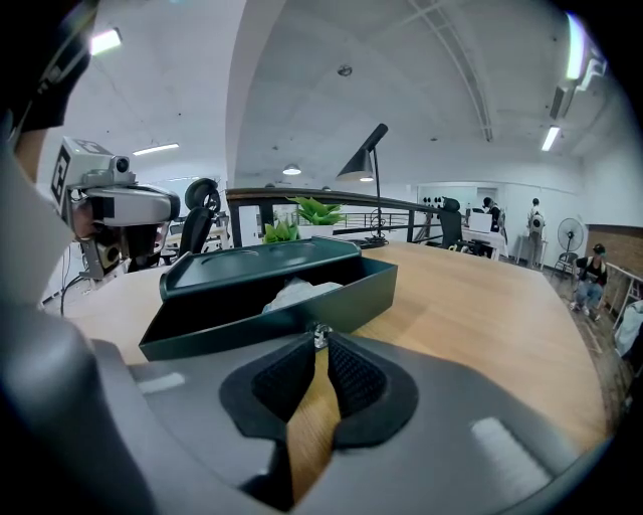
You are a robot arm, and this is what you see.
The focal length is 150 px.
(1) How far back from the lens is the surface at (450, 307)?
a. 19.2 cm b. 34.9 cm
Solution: a
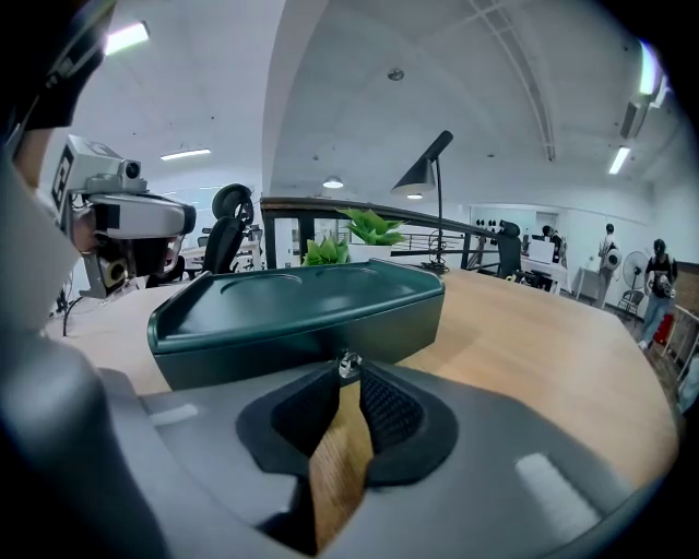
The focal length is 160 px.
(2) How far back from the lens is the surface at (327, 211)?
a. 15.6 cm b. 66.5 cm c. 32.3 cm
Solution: b
